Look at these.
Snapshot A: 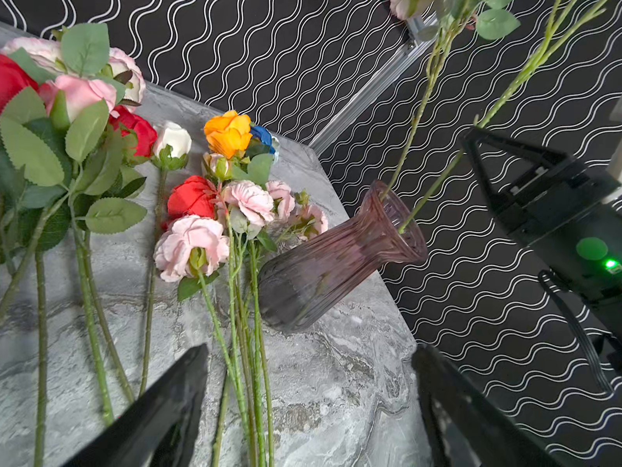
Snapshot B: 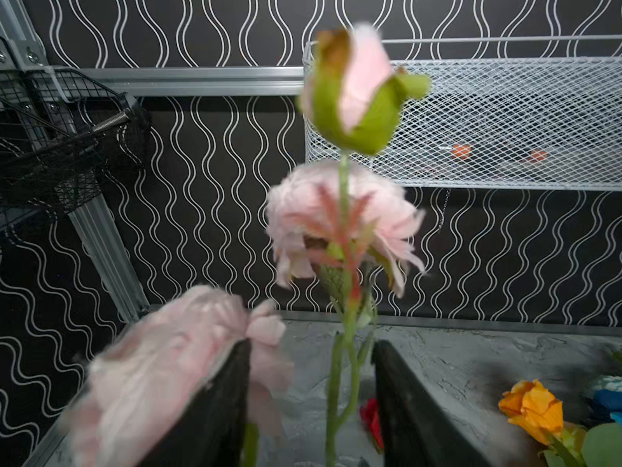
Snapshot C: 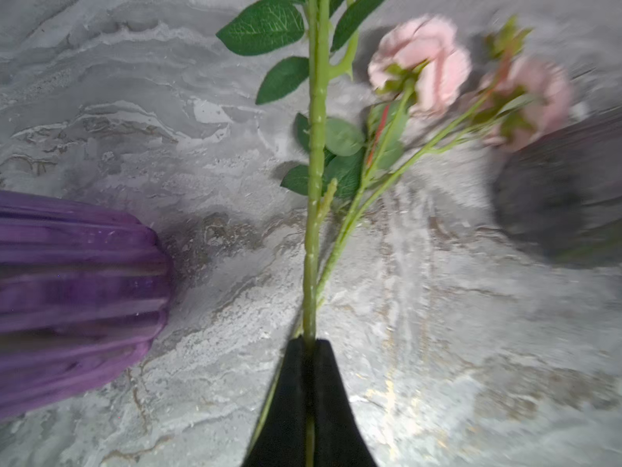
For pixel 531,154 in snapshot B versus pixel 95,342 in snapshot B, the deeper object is pixel 95,342 in snapshot B.
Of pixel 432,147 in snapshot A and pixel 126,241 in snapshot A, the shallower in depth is pixel 126,241 in snapshot A.
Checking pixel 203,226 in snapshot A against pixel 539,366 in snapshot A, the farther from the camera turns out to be pixel 539,366 in snapshot A.
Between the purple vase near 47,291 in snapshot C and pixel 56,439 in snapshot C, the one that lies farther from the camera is pixel 56,439 in snapshot C.
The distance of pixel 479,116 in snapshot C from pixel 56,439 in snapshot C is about 386 millimeters.
